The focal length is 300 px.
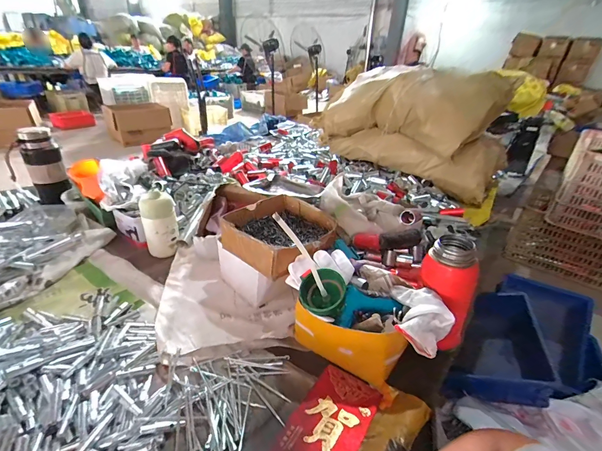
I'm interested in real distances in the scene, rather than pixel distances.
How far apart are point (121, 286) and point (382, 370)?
1.647ft

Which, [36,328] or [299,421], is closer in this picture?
[299,421]

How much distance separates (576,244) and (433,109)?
4.424 feet

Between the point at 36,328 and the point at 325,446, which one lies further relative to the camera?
the point at 36,328

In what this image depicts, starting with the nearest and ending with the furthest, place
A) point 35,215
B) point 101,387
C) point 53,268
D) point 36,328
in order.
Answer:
1. point 101,387
2. point 36,328
3. point 53,268
4. point 35,215

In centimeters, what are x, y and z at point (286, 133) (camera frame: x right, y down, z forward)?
(-7.7, -50.3, 165.6)

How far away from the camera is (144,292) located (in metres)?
0.58

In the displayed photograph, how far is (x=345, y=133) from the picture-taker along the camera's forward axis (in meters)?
1.19

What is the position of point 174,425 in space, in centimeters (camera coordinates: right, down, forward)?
(-15.5, 24.6, 37.2)

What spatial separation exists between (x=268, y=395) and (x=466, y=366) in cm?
77.5

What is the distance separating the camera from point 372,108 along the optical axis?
1092 millimetres

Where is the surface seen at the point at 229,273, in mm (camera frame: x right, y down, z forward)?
(-143, 97, 607)

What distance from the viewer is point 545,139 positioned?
179.3cm

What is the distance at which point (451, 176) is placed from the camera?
105.9 centimetres

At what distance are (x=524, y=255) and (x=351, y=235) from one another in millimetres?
1619

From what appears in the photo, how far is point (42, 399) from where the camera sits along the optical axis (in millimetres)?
387

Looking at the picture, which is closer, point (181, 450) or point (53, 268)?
point (181, 450)

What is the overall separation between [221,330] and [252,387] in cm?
11.7

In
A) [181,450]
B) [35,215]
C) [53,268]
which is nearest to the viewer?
[181,450]

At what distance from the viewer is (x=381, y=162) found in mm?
1160

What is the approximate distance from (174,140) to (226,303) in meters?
0.70

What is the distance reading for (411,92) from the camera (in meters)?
0.93

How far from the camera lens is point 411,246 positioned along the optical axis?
65.1 centimetres
